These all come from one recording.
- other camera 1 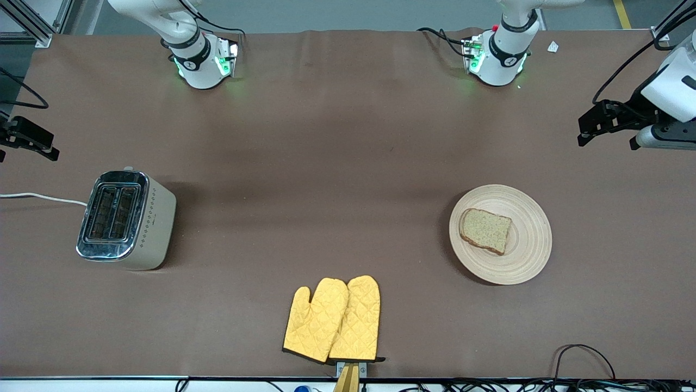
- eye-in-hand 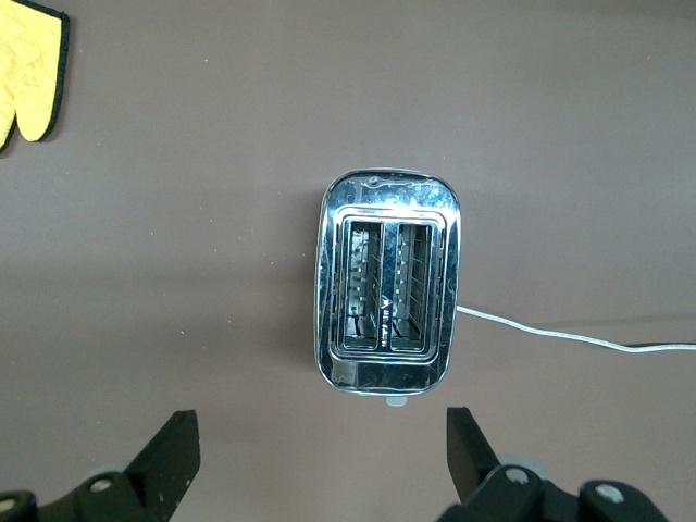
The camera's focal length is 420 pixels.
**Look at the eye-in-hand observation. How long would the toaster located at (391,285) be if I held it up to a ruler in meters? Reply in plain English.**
Somewhere around 0.250 m.

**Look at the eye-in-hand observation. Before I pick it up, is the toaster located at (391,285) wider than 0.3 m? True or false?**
False

